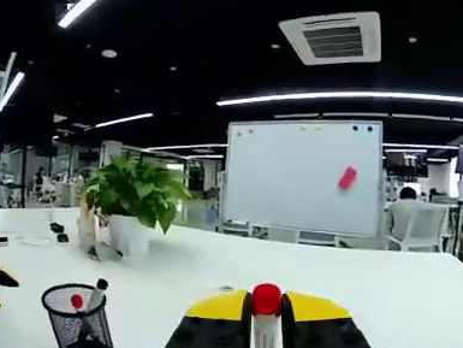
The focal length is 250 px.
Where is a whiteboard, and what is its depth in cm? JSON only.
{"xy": [284, 167], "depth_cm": 143.8}
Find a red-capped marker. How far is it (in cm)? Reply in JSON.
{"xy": [266, 296], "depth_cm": 10.7}
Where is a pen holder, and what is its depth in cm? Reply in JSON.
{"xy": [82, 330], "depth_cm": 19.8}
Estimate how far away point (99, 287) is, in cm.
24.5
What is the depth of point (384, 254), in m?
0.891
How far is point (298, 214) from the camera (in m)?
1.384
